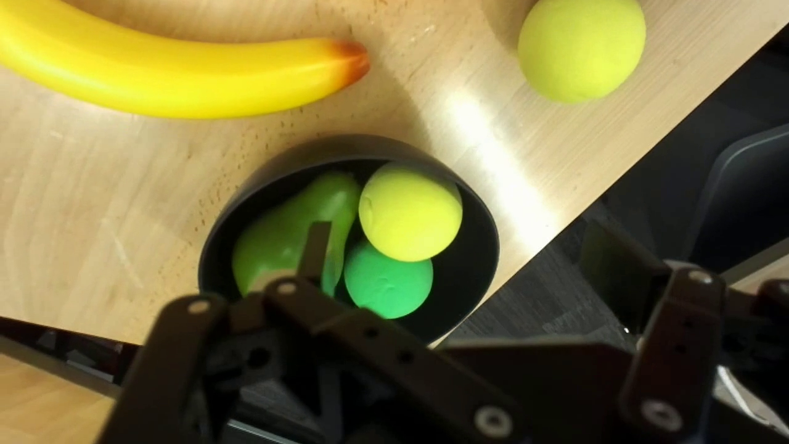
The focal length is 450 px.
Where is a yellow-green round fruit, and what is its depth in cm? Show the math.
Location: (582, 39)
Edges: (518, 51), (642, 51)
Size in pixels = 642 - 518 = 124 px
Real size ≈ 5.8 cm
Depth = focal length · real size / size in pixels = 450 · 5.8 / 124 = 21.0 cm
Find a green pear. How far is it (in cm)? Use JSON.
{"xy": [272, 241], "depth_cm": 25.3}
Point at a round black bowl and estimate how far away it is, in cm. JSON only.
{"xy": [354, 155], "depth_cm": 21.0}
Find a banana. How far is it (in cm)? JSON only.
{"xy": [127, 69], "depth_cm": 19.3}
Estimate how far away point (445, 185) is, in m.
0.242
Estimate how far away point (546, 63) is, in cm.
22.0
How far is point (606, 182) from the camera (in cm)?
34.1
